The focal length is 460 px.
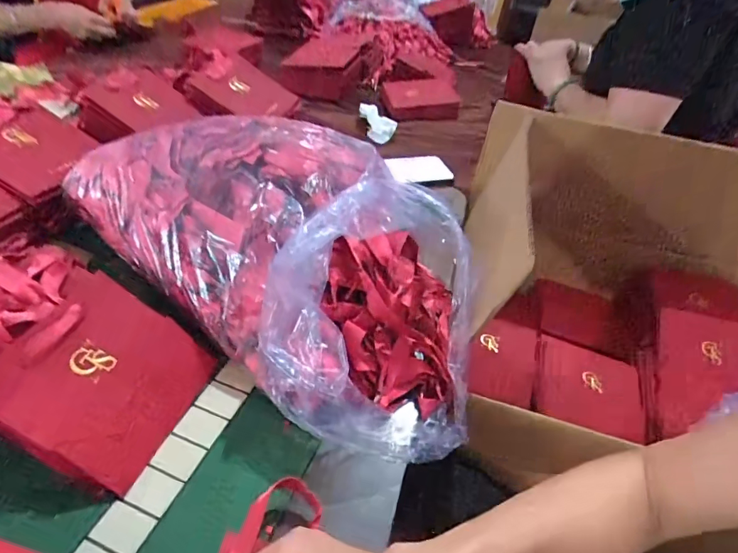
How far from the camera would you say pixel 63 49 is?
110.7cm

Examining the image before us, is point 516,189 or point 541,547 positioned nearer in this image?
point 541,547

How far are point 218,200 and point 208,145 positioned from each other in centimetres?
7.7

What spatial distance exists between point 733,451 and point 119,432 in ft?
1.482

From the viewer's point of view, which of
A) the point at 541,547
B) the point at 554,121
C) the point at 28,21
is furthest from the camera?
the point at 28,21

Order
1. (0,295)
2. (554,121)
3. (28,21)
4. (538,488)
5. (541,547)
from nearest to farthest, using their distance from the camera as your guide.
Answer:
1. (541,547)
2. (538,488)
3. (0,295)
4. (554,121)
5. (28,21)

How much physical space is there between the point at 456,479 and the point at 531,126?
1.529ft

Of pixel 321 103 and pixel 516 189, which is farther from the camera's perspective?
pixel 321 103

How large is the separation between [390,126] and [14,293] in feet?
2.123

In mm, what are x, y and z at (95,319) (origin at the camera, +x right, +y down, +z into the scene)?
(-243, 38, 410)

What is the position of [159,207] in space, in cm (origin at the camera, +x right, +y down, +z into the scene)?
(-22.4, -7.4, 49.3)

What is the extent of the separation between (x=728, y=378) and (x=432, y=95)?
758 mm

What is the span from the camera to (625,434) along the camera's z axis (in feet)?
2.123

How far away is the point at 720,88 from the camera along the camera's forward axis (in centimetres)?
81.3

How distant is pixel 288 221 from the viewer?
1.522ft

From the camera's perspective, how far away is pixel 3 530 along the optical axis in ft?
1.145

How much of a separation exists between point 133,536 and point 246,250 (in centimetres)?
24.7

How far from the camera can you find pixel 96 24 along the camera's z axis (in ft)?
3.662

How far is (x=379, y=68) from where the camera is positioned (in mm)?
1090

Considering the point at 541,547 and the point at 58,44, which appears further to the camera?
the point at 58,44

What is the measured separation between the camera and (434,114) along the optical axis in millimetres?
917

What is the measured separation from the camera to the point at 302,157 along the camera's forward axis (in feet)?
1.647

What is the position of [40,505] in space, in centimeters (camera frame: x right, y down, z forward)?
(-25.7, 17.9, 36.2)
